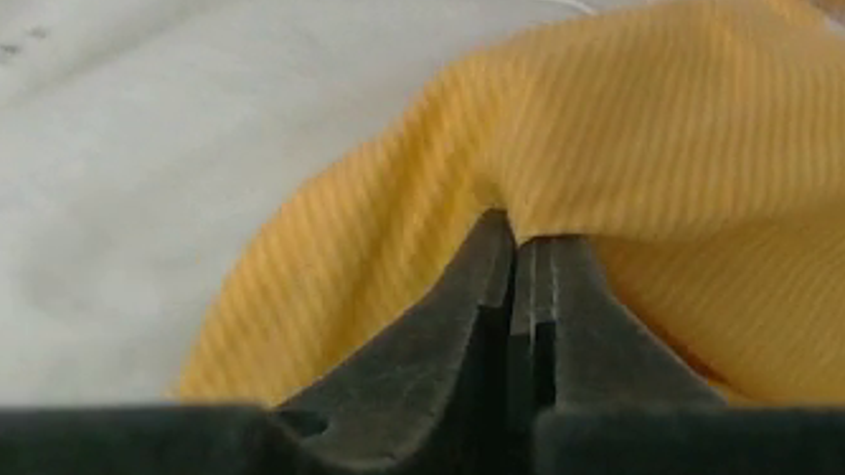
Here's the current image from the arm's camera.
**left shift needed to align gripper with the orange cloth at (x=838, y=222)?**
No.

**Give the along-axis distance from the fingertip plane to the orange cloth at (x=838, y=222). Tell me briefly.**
Estimated 0.010 m.

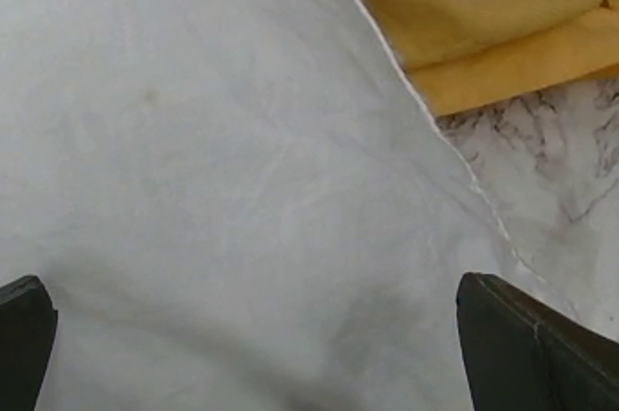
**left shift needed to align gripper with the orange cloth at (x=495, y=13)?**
No.

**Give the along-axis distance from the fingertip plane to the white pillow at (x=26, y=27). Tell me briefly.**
Estimated 0.047 m.

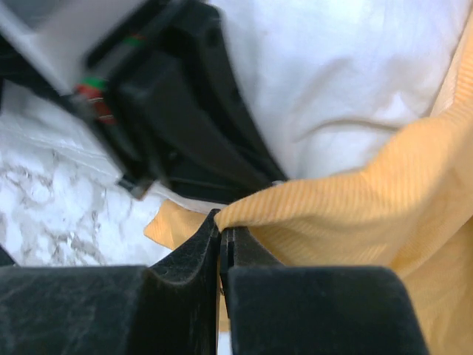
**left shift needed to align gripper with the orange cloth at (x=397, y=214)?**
No.

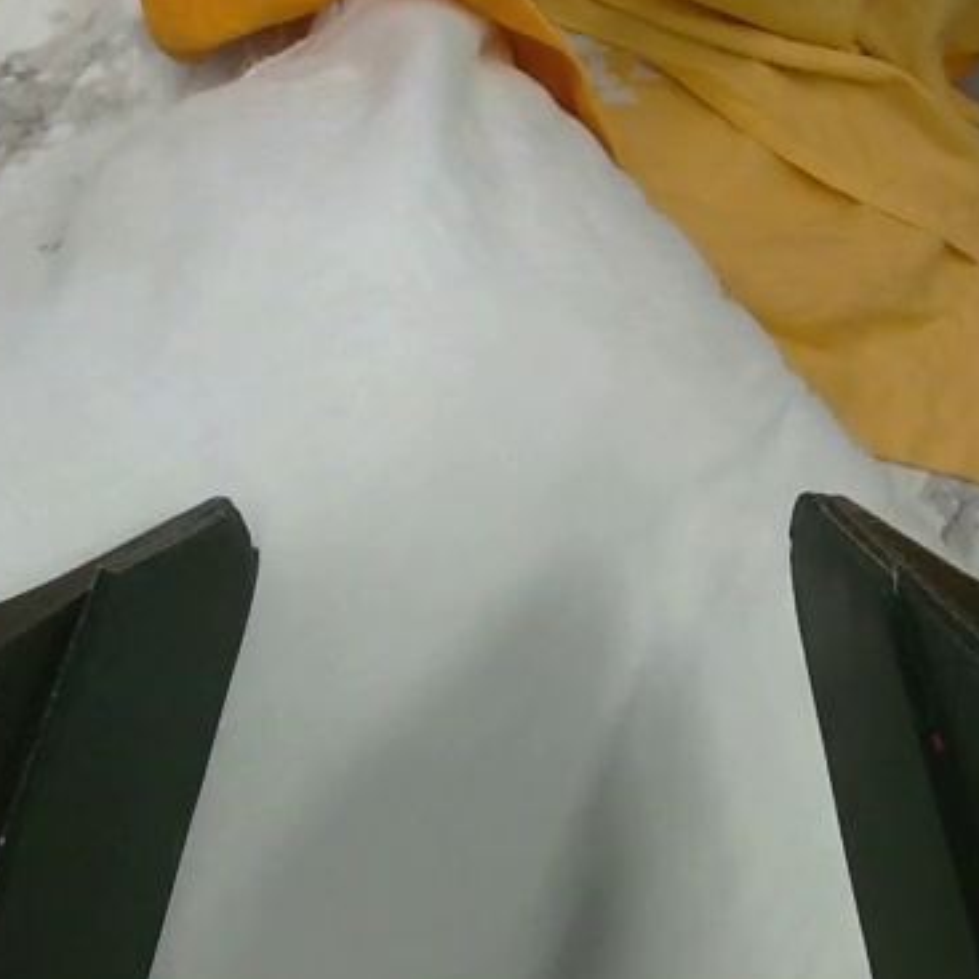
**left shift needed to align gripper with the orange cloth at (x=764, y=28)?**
No.

